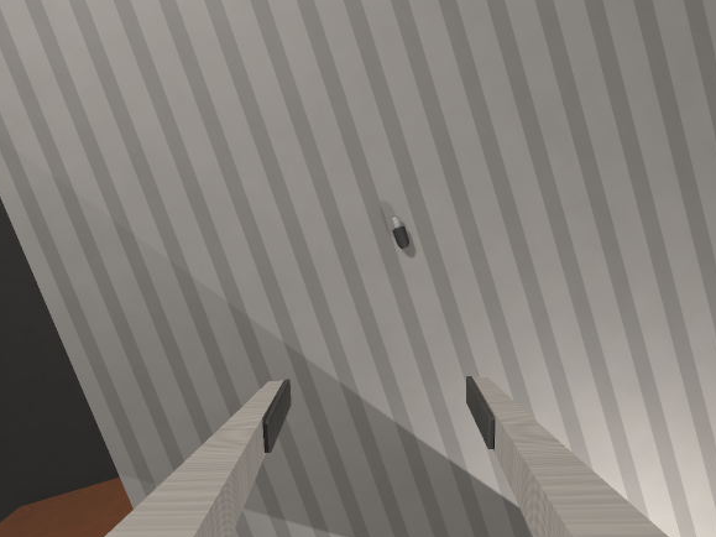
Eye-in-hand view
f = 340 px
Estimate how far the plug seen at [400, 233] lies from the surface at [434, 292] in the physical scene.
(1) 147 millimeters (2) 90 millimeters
2
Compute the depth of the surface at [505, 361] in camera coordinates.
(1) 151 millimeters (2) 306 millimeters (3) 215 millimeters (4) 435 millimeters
4
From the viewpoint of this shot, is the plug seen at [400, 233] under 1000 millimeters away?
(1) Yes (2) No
1
